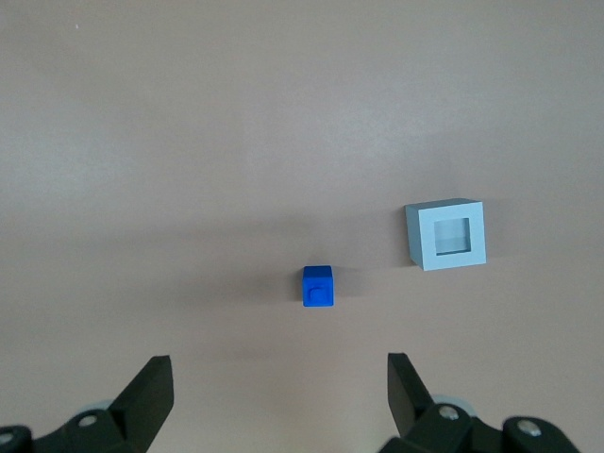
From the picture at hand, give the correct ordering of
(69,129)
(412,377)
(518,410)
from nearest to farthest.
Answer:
(412,377), (69,129), (518,410)

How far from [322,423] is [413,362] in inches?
7.89

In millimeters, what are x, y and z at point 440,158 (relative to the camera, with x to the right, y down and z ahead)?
(215, -111, 582)

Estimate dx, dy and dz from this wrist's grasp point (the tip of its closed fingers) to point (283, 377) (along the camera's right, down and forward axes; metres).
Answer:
(-0.031, 0.216, 0.492)

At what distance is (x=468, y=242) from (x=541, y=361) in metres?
0.293

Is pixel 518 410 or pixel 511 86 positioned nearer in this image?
pixel 511 86

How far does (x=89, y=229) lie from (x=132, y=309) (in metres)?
0.155

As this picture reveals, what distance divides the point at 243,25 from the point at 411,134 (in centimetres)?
31.3

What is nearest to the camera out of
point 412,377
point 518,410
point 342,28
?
point 412,377

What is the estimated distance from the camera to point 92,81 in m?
0.580

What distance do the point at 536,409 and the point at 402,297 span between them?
0.321 metres

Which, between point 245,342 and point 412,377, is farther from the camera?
point 245,342

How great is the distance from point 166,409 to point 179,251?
20.01 inches

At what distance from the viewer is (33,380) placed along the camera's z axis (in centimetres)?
66.3

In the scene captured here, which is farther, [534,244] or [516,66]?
[534,244]

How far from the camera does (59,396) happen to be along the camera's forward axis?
2.186 ft

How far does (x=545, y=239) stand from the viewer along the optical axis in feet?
1.956

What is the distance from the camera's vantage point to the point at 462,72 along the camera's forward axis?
1.840ft

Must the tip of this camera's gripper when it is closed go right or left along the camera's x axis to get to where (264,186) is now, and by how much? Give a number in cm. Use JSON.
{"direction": "left", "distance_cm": 5.8}

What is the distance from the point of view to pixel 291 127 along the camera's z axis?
582mm

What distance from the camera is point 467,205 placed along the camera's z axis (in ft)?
1.694

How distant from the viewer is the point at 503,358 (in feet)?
2.062

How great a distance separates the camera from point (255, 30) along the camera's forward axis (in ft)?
1.839

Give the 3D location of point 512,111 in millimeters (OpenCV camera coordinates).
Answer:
(326, -182, 568)

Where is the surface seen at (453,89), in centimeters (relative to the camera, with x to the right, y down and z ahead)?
(23.0, -21.6, 56.5)

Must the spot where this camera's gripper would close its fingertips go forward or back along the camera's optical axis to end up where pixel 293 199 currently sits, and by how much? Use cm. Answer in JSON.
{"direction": "forward", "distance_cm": 44.5}

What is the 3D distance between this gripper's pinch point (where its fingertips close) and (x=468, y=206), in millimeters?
442
